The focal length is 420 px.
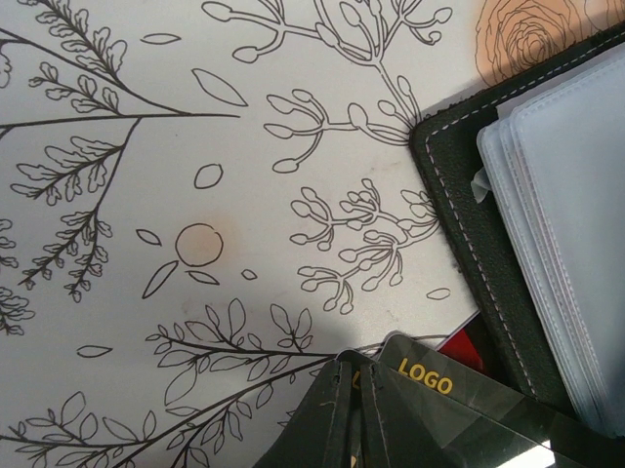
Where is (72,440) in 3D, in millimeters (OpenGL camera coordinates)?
(-46, -40, -85)

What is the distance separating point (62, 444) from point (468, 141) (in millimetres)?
105

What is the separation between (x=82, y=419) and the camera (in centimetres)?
8.5

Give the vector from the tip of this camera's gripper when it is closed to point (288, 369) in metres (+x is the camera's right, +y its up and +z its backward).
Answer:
(-0.015, 0.004, -0.001)

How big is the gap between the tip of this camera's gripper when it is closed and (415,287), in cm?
2.7

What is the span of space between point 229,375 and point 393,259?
1.75 inches

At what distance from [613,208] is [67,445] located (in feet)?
0.433

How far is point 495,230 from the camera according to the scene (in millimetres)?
100

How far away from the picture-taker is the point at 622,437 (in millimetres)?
111

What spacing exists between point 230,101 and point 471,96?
56mm

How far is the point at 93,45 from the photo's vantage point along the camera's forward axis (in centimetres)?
7.8

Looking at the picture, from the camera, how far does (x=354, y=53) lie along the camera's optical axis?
0.298 feet

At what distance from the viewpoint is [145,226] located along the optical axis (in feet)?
0.274

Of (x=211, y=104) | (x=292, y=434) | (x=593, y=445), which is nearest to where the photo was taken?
(x=292, y=434)

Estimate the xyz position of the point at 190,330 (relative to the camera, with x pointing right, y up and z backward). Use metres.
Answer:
(-0.025, -0.020, -0.088)

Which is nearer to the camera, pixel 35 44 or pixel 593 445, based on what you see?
pixel 35 44

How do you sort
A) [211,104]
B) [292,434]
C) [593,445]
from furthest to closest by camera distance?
[593,445], [211,104], [292,434]

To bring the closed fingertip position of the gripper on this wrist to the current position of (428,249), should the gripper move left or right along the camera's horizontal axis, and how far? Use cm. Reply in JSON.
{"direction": "right", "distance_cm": 1.8}

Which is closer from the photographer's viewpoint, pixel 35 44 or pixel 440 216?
pixel 35 44

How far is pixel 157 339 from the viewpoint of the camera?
0.087m

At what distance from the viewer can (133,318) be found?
3.34 inches

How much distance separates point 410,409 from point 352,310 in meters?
0.033

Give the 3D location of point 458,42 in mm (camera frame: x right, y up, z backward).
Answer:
(35, 46, -98)

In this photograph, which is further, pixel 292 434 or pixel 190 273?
pixel 190 273

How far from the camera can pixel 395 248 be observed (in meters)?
0.099

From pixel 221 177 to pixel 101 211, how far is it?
0.074 feet

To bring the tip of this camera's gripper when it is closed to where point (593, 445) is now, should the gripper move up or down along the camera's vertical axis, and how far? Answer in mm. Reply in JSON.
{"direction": "down", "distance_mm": 23}
